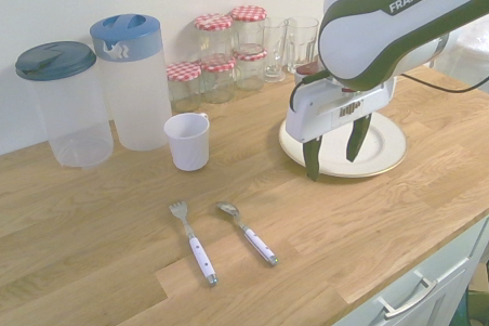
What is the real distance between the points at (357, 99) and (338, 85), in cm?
6.4
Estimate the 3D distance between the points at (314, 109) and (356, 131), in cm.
14.1
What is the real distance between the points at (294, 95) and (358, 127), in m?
0.17
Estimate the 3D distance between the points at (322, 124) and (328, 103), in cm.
3.1
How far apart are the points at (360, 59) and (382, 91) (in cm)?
25.2
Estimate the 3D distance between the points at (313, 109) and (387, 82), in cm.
15.0
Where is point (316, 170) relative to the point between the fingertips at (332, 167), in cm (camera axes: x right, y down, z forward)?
-3.4, 0.4, -4.2
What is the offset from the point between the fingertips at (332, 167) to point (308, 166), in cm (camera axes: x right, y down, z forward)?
-4.5, -0.3, -3.4
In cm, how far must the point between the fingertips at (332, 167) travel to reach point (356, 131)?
7.2
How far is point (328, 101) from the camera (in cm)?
60.3
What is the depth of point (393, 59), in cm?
41.4
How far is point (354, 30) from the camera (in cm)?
42.3
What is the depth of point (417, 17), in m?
0.38
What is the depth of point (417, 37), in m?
0.39
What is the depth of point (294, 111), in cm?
58.9
